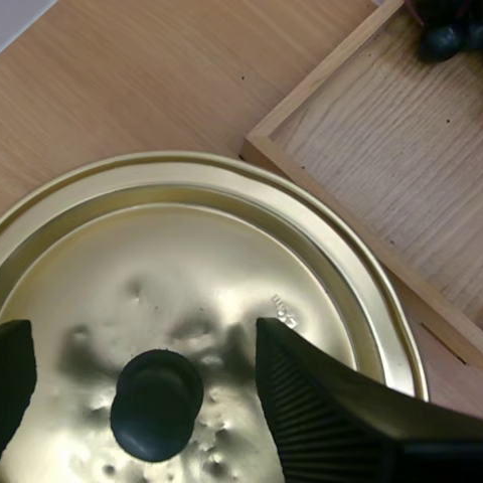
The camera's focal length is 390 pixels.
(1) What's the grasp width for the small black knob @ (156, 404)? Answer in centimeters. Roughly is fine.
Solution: 2 cm.
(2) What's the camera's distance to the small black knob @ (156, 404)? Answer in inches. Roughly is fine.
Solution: 4 in.
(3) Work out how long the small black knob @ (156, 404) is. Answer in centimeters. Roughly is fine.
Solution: 3 cm.
